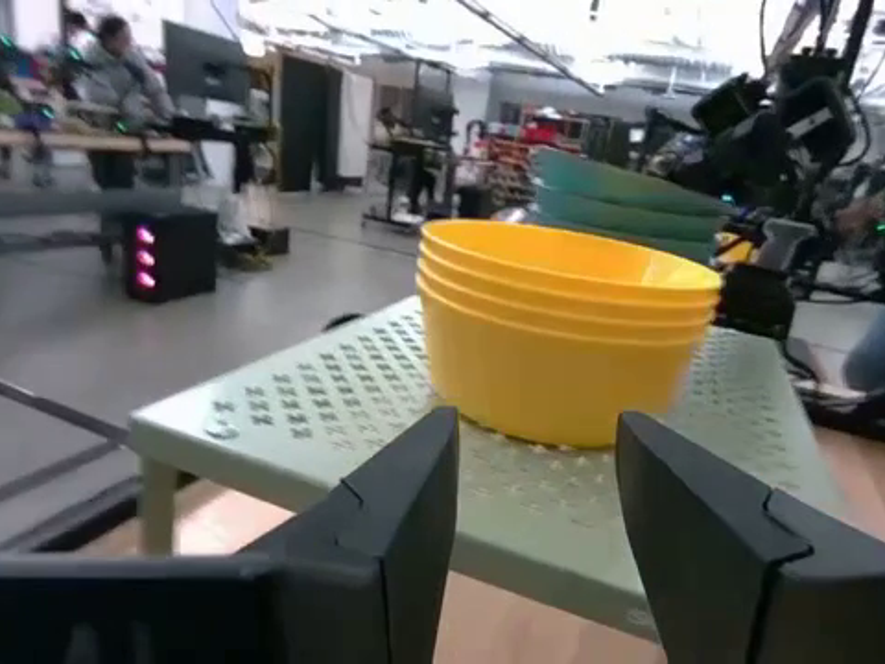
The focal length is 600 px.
### how far from the yellow bowl located at (546, 386) are the gripper tips right now
Roughly is fine.
That's about 10 cm.

